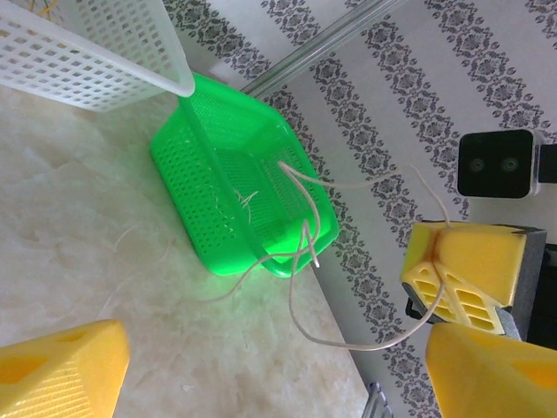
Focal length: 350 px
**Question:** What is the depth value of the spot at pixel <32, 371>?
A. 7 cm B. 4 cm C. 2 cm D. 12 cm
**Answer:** A

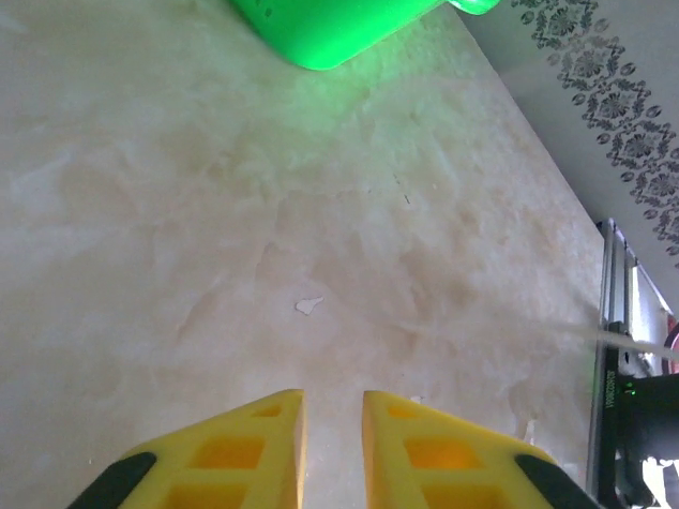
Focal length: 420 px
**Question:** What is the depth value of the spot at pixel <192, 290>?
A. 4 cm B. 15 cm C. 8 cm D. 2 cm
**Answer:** B

